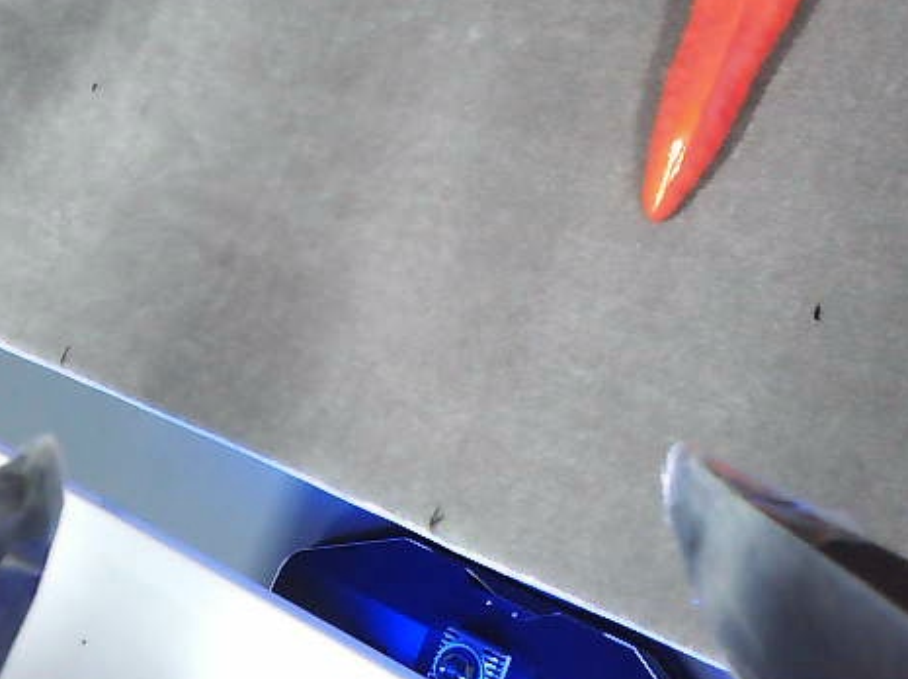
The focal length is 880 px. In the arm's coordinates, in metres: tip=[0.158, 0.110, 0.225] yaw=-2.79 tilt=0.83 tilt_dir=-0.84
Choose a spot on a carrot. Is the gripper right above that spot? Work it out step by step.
Carrot: pixel (742, 30)
Where the gripper would land: (587, 580)
Gap right in the picture ≈ 0.079 m
Gap up in the picture ≈ 0.193 m
Picture right, in the arm's axes = (cos(yaw), sin(yaw)) = (cos(-2.79), sin(-2.79)) = (-0.939, -0.344)
Picture up, in the arm's axes = (-sin(yaw), cos(yaw)) = (0.344, -0.939)
Move = gap right × picture right + gap up × picture up = 0.079 × (-0.939, -0.344) + 0.193 × (0.344, -0.939) = (-0.008, -0.208) m
New position = tip + move = (0.158, 0.110) + (-0.008, -0.208) = (0.150, -0.098) m
Length of the move = √((-0.008)² + (-0.208)²) = 0.208 m
Lined up (within 0.02 m)? 0.208 ≥ 0.02, so no
